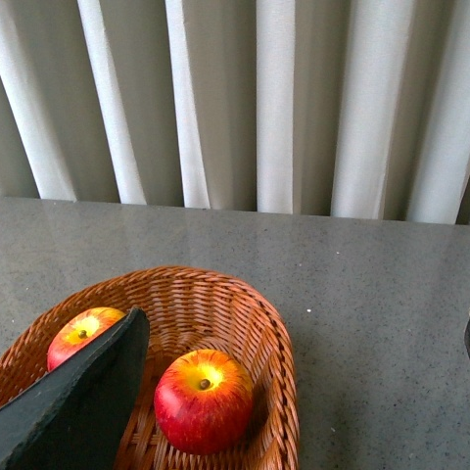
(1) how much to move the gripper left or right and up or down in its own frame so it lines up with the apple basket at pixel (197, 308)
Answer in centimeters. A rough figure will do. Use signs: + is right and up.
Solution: -8, -20
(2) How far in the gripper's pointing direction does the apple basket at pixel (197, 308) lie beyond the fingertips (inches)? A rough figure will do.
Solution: 10
